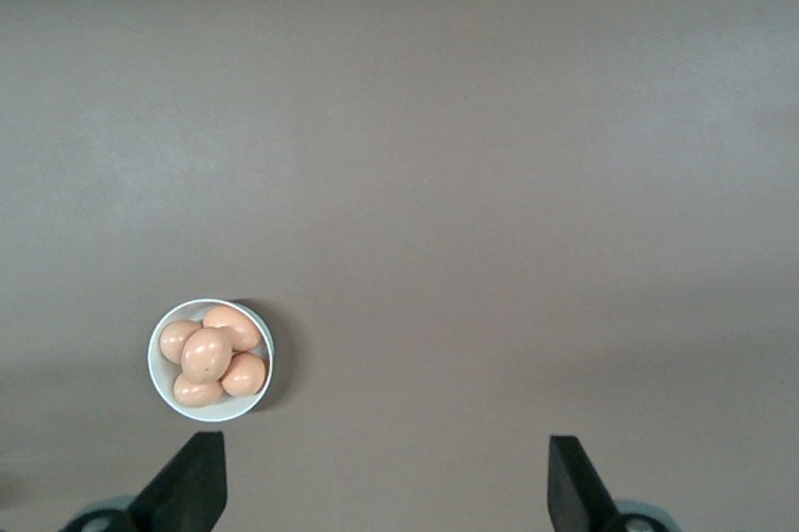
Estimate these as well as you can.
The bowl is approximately 4.5 inches in width.
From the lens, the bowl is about 21.1 inches away.
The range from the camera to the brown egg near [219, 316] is 20.6 inches.
